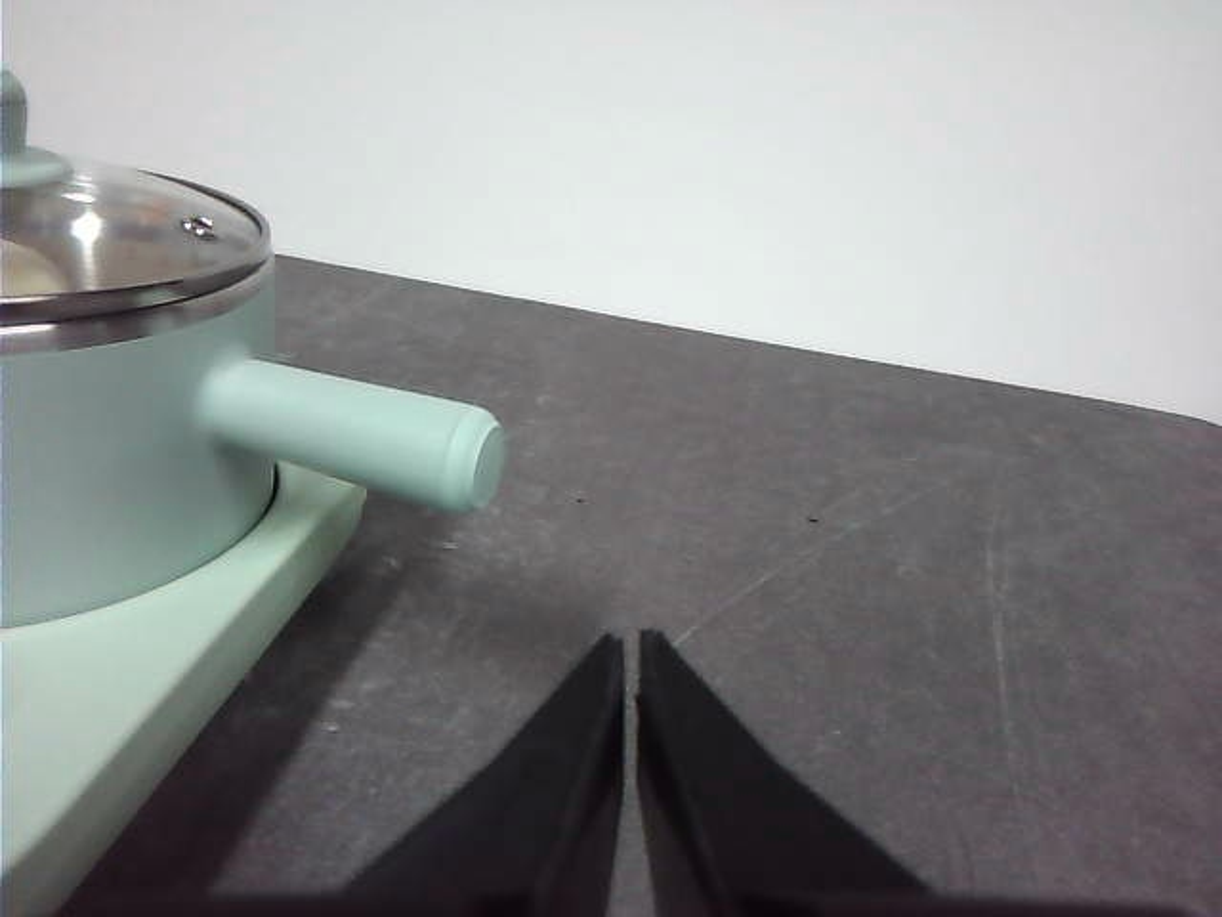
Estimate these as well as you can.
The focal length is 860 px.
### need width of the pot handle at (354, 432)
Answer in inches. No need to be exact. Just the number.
1

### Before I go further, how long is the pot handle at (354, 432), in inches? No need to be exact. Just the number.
3

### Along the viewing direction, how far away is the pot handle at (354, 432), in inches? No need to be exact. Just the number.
9

